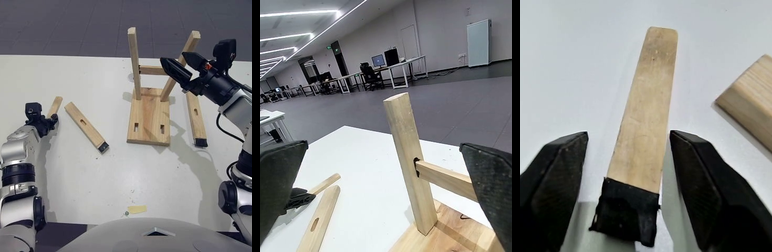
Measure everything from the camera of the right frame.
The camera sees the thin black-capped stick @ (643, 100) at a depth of 9.9 centimeters.
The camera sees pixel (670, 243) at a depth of 7.9 centimeters.
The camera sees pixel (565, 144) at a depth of 7.1 centimeters.
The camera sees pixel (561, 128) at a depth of 10.3 centimeters.
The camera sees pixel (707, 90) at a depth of 12.0 centimeters.
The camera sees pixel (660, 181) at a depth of 7.7 centimeters.
